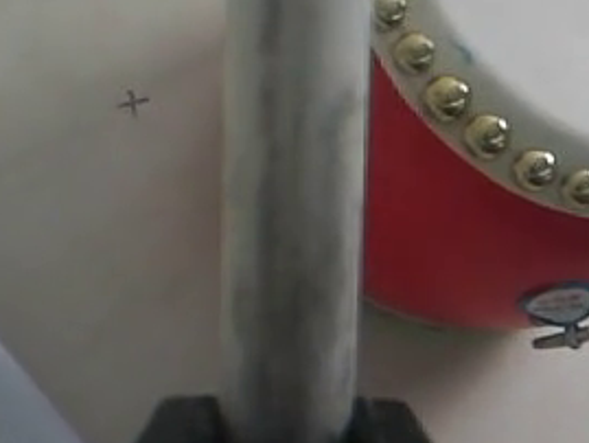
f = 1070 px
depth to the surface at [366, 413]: 11.1 cm
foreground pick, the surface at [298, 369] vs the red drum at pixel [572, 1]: The surface at [298, 369]
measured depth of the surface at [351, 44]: 9.8 cm
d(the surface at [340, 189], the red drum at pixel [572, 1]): 16.4 cm
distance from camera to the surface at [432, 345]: 32.1 cm
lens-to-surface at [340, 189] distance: 10.1 cm
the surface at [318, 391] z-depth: 10.4 cm
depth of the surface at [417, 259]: 26.9 cm
